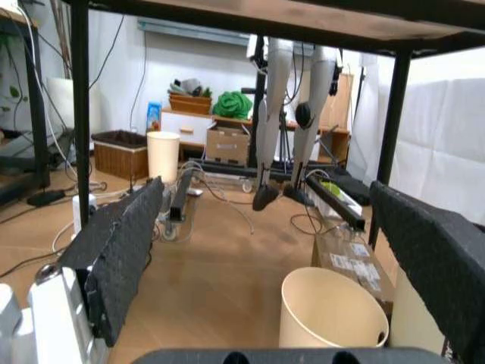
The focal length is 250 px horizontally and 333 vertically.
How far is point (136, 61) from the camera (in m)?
2.464
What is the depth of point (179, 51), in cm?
246.5
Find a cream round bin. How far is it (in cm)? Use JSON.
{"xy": [333, 309], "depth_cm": 63.9}
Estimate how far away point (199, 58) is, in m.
2.492
